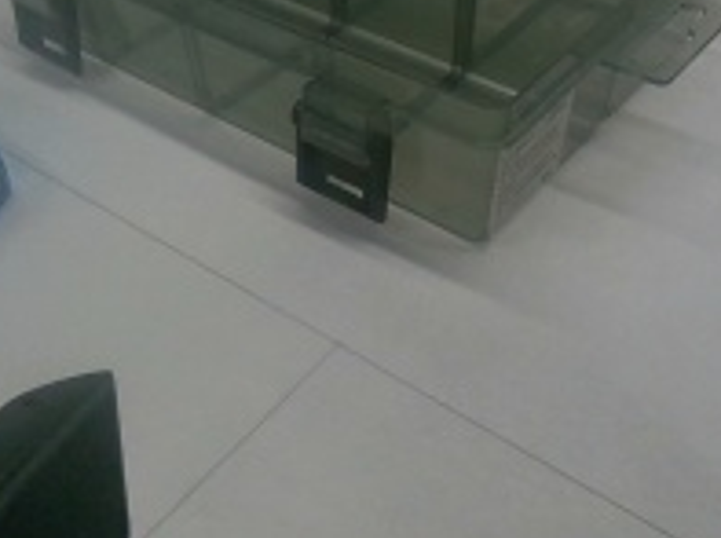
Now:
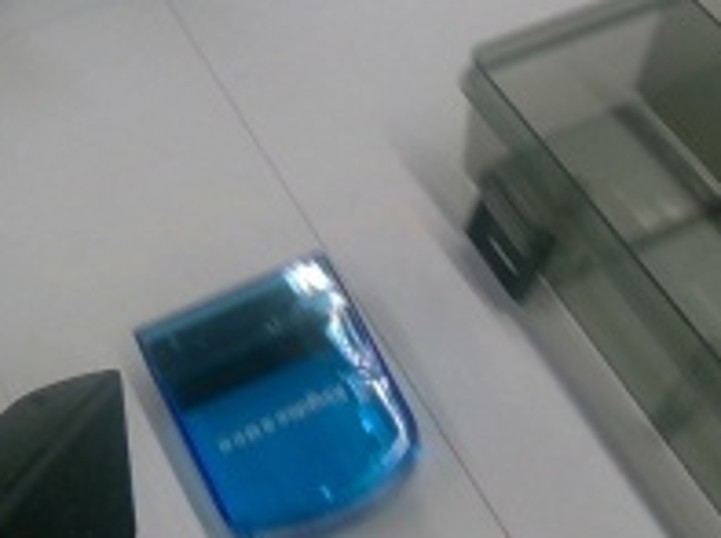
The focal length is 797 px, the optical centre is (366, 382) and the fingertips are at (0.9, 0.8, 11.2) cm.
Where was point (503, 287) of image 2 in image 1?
[65, 74]
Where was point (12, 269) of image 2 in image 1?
out of view
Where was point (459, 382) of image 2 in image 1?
[40, 136]
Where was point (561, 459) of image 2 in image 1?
[138, 154]
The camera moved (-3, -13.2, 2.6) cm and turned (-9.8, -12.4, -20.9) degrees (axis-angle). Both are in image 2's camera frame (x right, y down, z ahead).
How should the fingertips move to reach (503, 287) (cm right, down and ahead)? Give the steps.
Same point in image 1: (65, 74)
Lens distortion: small
Without the rotation = (65, 74) rotated by (9.8, 12.4, 20.9) degrees = (386, -139)
Disparity in y = -139 - 287 = -426 px
Pixels from centre = -139 - 382 = -521 px
Depth = (focal length × move down - pixels from centre × move ahead) / disparity = (797 × (-13.2) - (-521) × 2.6) / (-426) = (-10520.4 - (-1354.6)) / (-426) = -9165.8 / (-426) = 21.5 cm
Right of the camera = (x - centre x) × depth / focal length = (503 - 366) × 21.5 / 797 = 3.7 cm
Down from the camera = (y - centre y) × depth / focal length = (287 - 382) × 21.5 / 797 = -2.6 cm
From the fingertips = (right, down, depth) - fingertips = (3.7, -2.6, 21.5) - (0.9, 0.8, 11.2) = (2.8, -3.4, 10.3) cm
Between the fingers? no
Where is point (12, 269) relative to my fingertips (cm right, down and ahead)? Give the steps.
Same point in image 1: out of view, so can't triangulate
Depth by eye ≈ 21.9 cm
Right of the camera = (x - centre x) × depth / focal length = (12 - 366) × 21.9 / 797 = -9.7 cm
Down from the camera = (y - centre y) × depth / focal length = (269 - 382) × 21.9 / 797 = -3.1 cm
From the fingertips = (right, down, depth) - fingertips = (-9.7, -3.1, 21.9) - (0.9, 0.8, 11.2) = (-10.6, -3.9, 10.7) cm
Between the fingers? no
